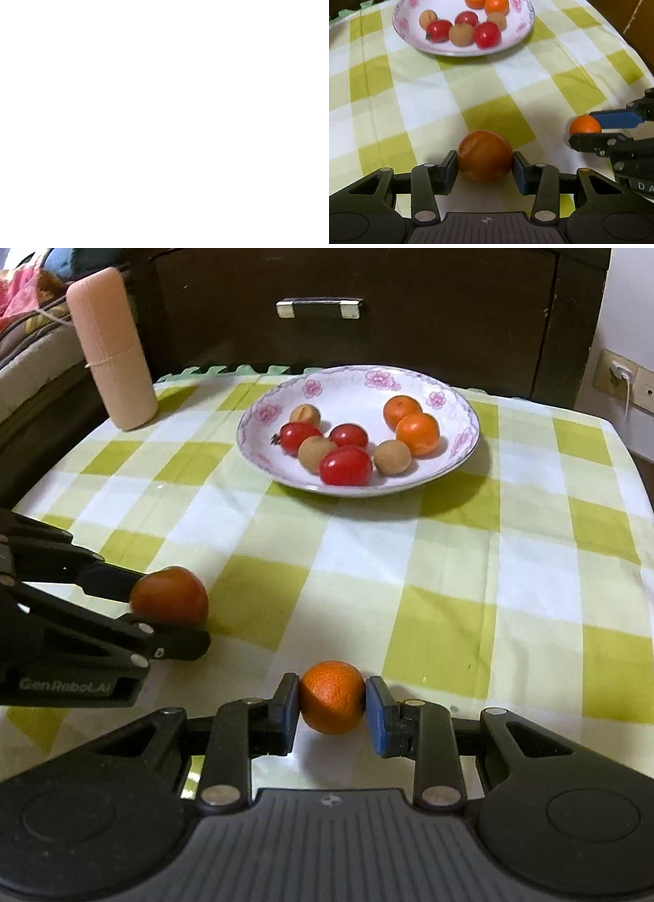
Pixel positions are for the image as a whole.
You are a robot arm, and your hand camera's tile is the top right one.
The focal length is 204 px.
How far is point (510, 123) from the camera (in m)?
0.201
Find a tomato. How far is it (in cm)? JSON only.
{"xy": [485, 155], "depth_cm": 12.9}
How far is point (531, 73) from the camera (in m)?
0.233
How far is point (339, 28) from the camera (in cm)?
25.1
